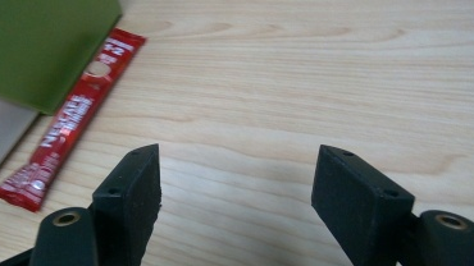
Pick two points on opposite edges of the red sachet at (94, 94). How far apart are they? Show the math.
True span ≈ 14.4 cm
Opposite edges: (11, 203), (140, 35)
Apparent span = sqrt((140 - 11)^2 + (203 - 35)^2) = 212 px
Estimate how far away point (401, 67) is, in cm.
16.6
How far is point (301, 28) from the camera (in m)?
0.20
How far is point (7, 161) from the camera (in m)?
0.17
